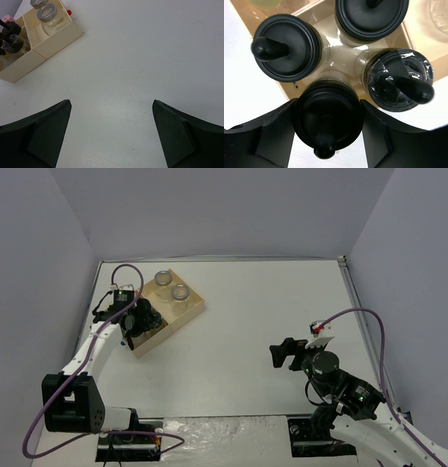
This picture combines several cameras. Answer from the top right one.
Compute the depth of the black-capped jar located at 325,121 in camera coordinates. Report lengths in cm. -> 10.8
